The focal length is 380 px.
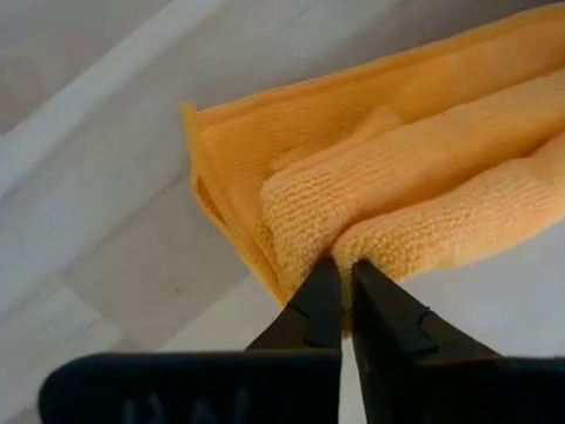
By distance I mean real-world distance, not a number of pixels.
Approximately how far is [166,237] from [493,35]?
148mm

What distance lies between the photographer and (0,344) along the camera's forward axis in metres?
0.155

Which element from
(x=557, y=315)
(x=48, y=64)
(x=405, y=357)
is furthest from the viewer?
(x=557, y=315)

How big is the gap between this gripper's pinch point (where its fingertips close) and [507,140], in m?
0.075

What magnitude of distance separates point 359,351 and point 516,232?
0.211 ft

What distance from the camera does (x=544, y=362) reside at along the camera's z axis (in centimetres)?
3.4

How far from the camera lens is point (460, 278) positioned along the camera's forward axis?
183mm

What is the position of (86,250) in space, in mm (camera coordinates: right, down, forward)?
(-75, 15, 151)

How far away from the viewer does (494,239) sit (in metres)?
0.111

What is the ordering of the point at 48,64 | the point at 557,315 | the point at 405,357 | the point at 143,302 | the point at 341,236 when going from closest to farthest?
the point at 405,357, the point at 341,236, the point at 48,64, the point at 143,302, the point at 557,315

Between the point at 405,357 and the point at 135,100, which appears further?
the point at 135,100

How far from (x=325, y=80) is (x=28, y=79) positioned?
0.333 feet

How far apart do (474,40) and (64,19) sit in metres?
0.145

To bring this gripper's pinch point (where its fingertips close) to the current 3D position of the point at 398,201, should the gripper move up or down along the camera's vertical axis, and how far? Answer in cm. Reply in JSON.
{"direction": "up", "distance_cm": 2.3}

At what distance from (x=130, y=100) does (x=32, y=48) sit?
0.033 m

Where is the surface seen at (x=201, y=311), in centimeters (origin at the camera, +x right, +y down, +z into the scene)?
(-3.4, 4.2, 16.5)

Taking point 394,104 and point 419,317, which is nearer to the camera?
point 419,317

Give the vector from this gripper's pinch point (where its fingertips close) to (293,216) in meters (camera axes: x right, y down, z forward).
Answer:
(-0.016, -0.019, 0.000)

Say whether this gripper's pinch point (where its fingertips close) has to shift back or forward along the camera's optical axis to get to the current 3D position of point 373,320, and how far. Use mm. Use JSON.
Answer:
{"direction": "back", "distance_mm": 32}

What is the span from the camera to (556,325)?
7.92 inches

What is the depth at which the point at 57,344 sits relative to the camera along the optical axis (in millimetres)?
158

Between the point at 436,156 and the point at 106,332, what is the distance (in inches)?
5.69

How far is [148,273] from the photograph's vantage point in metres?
0.157

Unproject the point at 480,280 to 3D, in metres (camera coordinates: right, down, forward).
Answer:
(0.101, 0.035, 0.185)

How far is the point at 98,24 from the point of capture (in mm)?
133

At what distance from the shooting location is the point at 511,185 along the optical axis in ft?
0.369

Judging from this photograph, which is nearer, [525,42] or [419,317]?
[419,317]
